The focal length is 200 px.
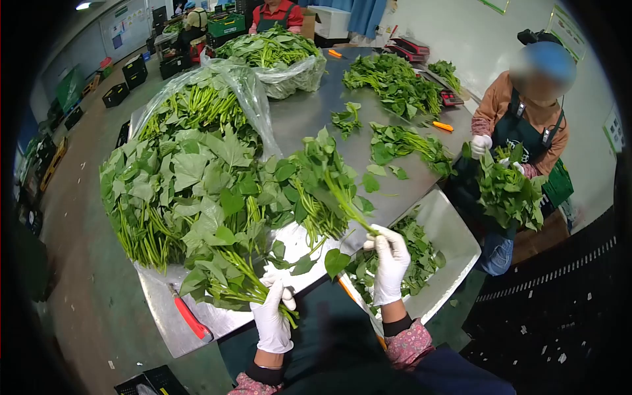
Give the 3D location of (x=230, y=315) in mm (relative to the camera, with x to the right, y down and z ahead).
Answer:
(-226, 290, 401)

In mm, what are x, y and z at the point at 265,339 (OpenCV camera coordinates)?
(-95, 239, 270)

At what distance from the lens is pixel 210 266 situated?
255mm

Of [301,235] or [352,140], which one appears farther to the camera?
[352,140]

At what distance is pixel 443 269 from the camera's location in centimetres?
89.6

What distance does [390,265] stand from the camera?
0.33m

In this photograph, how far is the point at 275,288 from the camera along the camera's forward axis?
311 millimetres

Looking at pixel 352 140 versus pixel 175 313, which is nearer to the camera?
pixel 175 313

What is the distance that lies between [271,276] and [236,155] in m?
0.26

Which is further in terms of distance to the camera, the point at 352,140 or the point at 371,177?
the point at 352,140

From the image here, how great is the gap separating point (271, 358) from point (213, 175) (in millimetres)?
351

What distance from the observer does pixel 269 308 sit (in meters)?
0.29

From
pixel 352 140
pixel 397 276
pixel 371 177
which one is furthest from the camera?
pixel 352 140

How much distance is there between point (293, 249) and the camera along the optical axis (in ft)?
1.65

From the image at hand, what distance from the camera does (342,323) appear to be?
1.507ft

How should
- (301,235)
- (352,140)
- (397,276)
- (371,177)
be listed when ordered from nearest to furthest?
1. (397,276)
2. (301,235)
3. (371,177)
4. (352,140)

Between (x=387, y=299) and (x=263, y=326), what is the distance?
0.23 metres

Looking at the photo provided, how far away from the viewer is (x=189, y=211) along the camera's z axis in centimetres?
33.7

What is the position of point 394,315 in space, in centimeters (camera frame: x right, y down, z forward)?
(13.9, 22.4, 32.2)

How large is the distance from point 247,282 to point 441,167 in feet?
2.53

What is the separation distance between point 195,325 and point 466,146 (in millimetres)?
887

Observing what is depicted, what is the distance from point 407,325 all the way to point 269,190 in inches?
18.46

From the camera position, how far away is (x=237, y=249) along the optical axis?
0.36m
